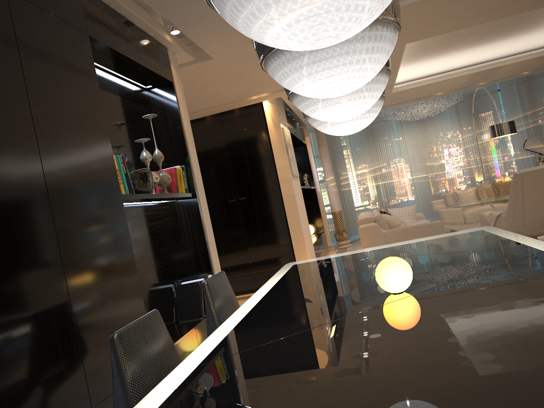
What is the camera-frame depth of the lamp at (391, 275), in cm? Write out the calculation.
Opposite edges: (375, 275), (412, 275)
True size across the view ≈ 13.0 cm
Size in pixels = 412 − 375 = 37 px
Focal length ≈ 470 px
Distance = focal length × true size ÷ size in pixels = 470 × 13.0 ÷ 37 = 165.1 cm
